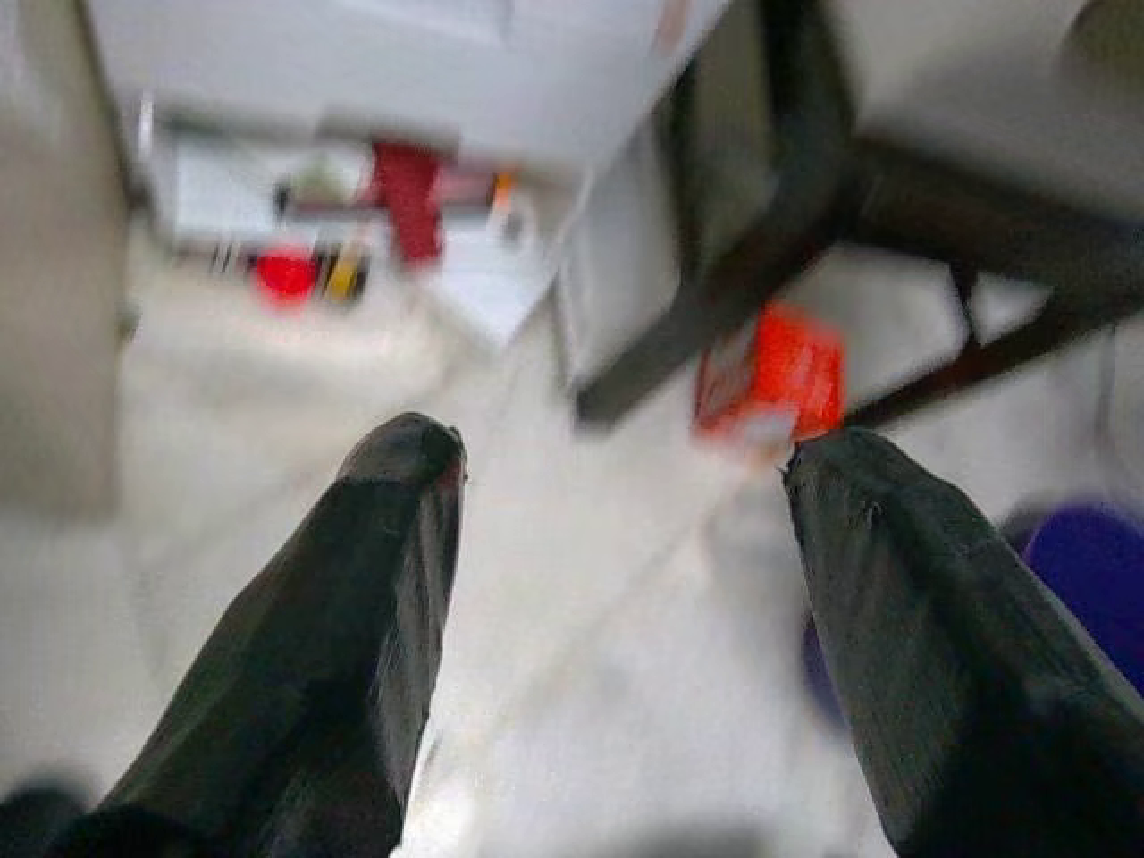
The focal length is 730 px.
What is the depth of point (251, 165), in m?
0.67
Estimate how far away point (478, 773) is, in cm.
64.8
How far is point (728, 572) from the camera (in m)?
0.82
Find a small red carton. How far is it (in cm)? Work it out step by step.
Pixel: (769, 388)
Opposite edges: (699, 375), (842, 375)
Apparent span = 842 - 699 = 143 px
Physical span: about 15.6 cm
Depth = focal length * physical span / apparent span = 730 * 15.6 / 143 = 79.6 cm
